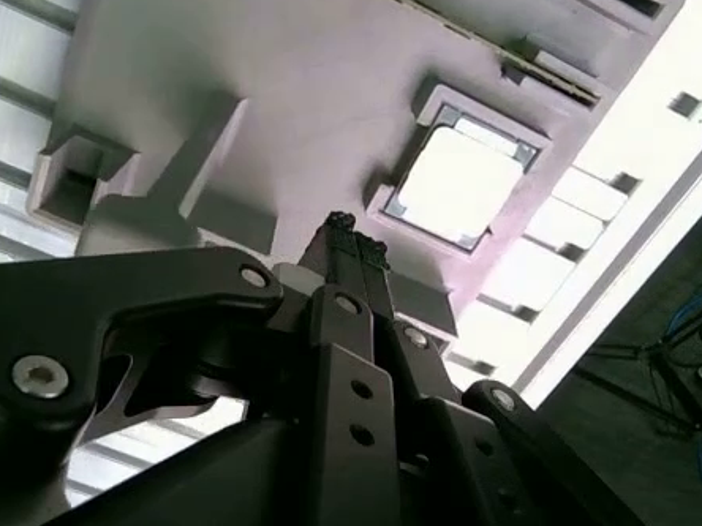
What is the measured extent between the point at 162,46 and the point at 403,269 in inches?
5.92

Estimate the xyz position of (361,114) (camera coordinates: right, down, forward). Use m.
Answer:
(0.004, -0.064, 0.277)

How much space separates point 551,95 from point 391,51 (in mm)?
66

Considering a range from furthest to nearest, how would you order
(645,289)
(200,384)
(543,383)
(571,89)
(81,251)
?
(645,289) > (543,383) > (571,89) > (81,251) > (200,384)

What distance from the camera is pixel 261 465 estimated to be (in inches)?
3.05

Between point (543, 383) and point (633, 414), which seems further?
point (633, 414)

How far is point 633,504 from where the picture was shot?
158.7 cm

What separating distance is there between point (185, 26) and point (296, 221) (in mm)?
98

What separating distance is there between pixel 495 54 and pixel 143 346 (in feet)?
0.719

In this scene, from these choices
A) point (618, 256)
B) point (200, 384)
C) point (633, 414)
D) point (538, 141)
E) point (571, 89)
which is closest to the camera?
point (200, 384)

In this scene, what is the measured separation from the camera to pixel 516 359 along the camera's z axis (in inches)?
13.79

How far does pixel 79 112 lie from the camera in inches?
10.79

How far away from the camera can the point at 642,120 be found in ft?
0.950

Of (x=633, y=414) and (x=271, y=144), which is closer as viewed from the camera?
(x=271, y=144)

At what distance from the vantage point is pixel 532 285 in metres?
0.328

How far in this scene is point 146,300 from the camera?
91mm

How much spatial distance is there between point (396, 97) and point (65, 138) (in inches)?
5.59

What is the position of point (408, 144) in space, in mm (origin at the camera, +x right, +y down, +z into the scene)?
(25, -52, 284)

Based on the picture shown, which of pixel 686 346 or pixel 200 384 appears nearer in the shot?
pixel 200 384

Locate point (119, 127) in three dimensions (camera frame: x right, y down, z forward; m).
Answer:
(-0.104, -0.061, 0.277)

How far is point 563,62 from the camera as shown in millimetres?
246

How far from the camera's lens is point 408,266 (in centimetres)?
31.3

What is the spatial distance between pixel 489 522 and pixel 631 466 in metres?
1.649
